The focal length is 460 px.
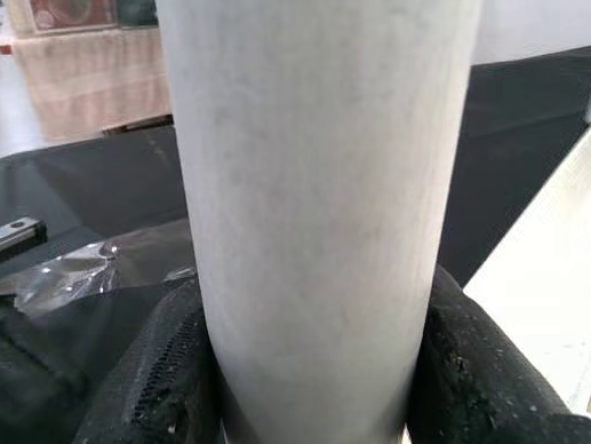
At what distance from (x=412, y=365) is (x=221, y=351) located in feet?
0.093

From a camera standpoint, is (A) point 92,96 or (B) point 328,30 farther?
(A) point 92,96

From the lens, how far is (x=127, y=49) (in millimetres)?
1024

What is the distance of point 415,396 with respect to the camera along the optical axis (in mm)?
74

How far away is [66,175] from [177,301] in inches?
15.02

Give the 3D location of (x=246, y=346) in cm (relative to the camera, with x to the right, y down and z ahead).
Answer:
(-0.7, 1.6, 6.1)

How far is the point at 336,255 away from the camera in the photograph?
2.09 inches

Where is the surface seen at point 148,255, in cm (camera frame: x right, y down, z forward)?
(-9.6, 2.2, 29.7)

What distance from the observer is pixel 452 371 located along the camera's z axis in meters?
0.064

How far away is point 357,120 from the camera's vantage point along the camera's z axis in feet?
0.163

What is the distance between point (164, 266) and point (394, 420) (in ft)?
0.772

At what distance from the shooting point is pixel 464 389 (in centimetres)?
6.1

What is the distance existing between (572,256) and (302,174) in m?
0.273

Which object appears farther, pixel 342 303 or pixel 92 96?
pixel 92 96

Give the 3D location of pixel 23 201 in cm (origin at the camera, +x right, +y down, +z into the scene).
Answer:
(-22.2, -1.6, 36.7)

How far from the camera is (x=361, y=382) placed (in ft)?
0.205

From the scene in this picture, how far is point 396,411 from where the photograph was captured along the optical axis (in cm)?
7.1

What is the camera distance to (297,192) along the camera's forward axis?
51mm

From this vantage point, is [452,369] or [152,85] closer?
[452,369]

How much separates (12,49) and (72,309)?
33.80 inches

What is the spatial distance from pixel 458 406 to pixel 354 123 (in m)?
0.040
